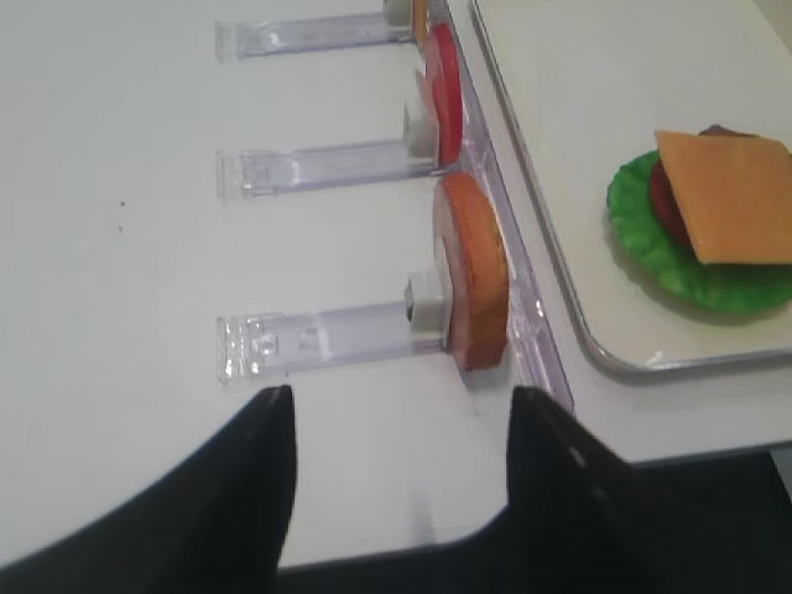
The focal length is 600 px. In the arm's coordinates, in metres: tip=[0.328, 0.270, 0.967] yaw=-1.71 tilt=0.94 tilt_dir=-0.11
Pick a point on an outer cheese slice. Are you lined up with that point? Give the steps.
Outer cheese slice: at (730, 182)
Where the gripper would land, going straight down: (411, 554)
Gap right in the image ≈ 0.181 m
Gap up in the image ≈ 0.181 m
Image right, in the arm's axes = (cos(yaw), sin(yaw)) = (cos(-1.71), sin(-1.71)) = (-0.139, -0.990)
Image up, in the arm's axes = (-sin(yaw), cos(yaw)) = (0.990, -0.139)
Move = gap right · image right + gap up · image up = 0.181 · (-0.139, -0.990) + 0.181 · (0.990, -0.139) = (0.154, -0.204) m
New position = tip + move = (0.328, 0.270) + (0.154, -0.204) = (0.482, 0.066) m
Length of the move = √(0.154² + (-0.204)²) = 0.256 m
Lined up (within 0.02 m)? 0.256 ≥ 0.02, so no
